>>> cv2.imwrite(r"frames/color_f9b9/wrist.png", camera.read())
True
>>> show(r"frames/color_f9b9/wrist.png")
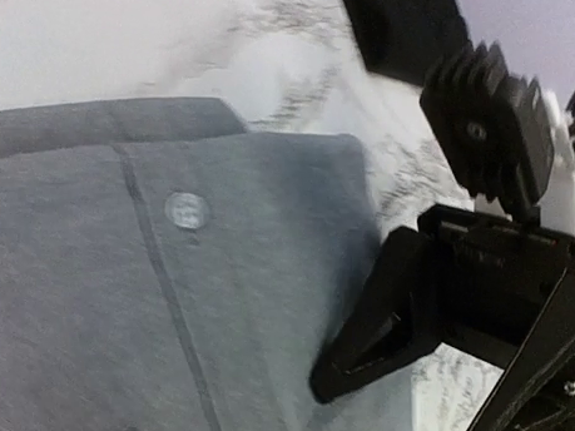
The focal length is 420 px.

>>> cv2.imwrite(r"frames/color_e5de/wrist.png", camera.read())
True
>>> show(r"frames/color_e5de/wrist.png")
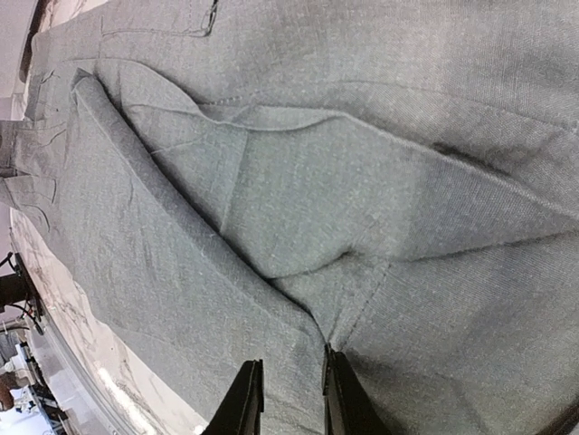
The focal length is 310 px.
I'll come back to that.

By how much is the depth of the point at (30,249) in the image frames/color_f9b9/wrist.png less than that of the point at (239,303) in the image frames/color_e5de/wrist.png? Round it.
2 centimetres.
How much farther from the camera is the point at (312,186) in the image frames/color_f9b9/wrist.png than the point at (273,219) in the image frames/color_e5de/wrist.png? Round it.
7 centimetres.
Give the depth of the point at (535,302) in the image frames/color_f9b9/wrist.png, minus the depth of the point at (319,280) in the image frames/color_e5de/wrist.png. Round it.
4 centimetres.
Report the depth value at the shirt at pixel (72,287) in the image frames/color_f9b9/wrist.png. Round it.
Approx. 11 centimetres.
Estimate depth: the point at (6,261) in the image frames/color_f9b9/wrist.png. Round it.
Approx. 10 centimetres.
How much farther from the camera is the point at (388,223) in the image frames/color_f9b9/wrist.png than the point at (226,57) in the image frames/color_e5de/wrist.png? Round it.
19 centimetres.
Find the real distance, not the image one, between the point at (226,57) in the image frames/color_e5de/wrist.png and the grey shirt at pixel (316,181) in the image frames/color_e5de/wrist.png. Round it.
Approx. 6 centimetres.
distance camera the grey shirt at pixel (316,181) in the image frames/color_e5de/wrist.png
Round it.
Approx. 10 centimetres.
